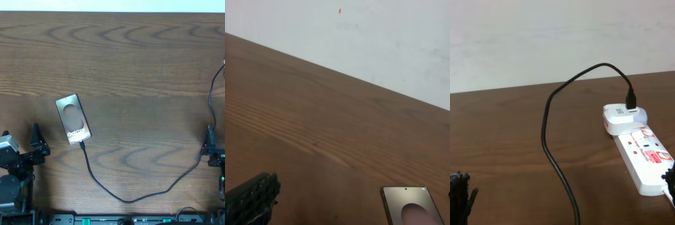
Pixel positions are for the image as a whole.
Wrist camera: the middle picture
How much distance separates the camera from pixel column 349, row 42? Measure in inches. 22.7 in
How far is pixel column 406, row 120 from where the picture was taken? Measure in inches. 18.7 in
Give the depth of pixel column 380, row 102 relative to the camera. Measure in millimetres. 521 mm
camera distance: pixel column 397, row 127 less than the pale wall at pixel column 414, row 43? Yes
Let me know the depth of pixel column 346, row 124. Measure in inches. 16.2 in
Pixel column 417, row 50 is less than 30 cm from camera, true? No
